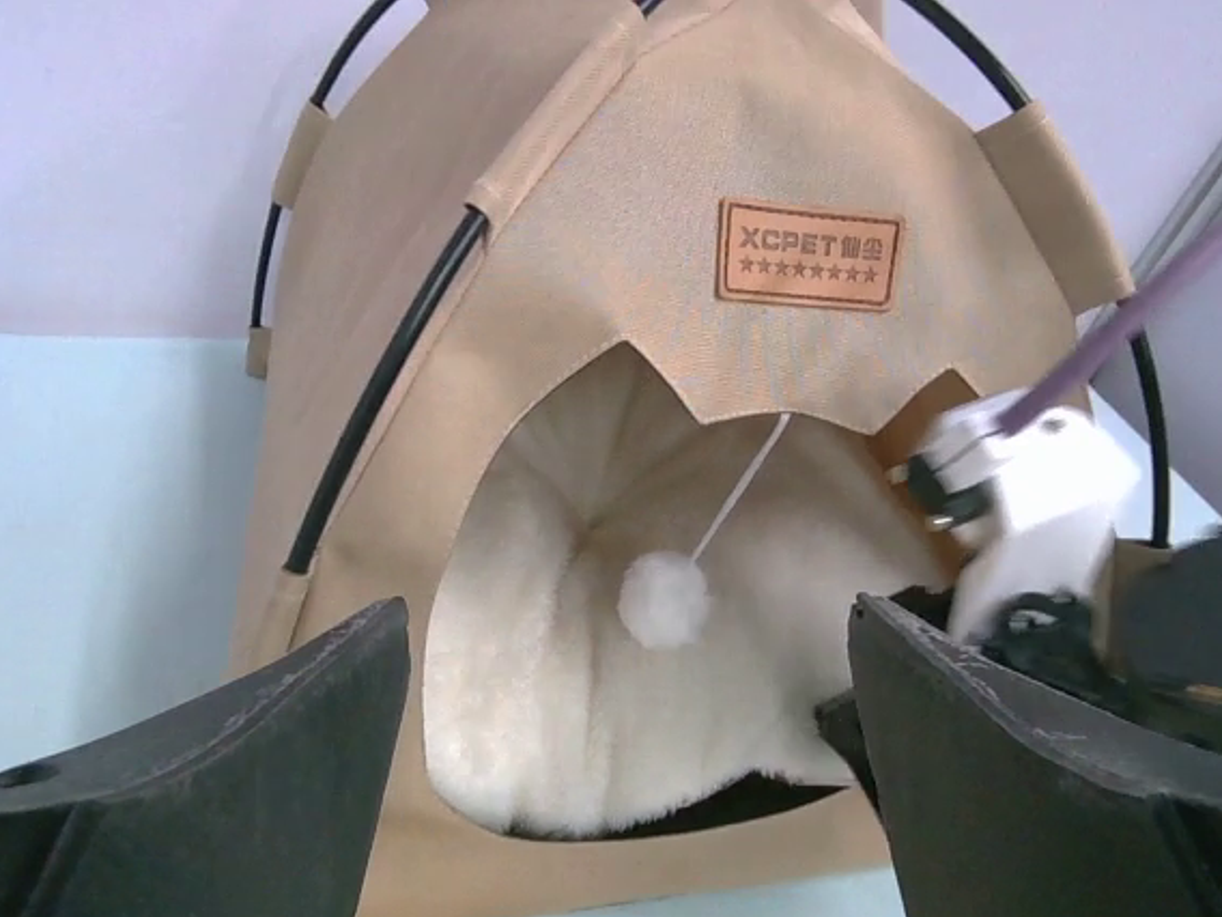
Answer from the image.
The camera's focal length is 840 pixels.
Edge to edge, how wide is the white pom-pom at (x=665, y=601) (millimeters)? 42
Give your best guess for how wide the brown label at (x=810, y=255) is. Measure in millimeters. 28
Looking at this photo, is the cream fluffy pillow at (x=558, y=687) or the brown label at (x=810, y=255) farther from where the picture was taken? cream fluffy pillow
